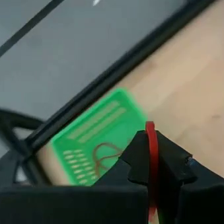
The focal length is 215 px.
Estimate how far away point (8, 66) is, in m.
1.446
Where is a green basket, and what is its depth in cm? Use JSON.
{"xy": [113, 115], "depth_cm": 28.3}
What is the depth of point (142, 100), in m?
0.299
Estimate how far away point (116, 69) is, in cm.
29.8
